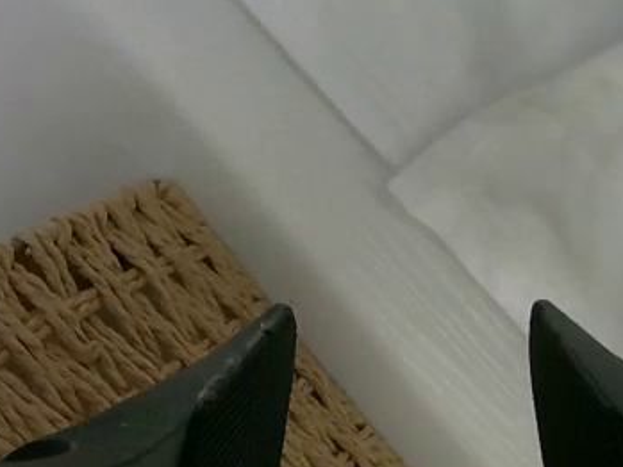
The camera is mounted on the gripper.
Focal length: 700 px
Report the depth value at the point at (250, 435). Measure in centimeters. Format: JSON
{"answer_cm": 11.4}
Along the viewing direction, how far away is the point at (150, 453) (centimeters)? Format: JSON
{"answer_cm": 7.7}
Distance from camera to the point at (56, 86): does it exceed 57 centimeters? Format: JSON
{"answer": false}
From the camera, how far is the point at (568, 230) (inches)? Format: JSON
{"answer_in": 8.8}
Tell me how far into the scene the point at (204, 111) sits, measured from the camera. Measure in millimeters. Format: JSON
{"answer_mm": 266}
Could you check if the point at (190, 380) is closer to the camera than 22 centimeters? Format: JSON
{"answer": true}
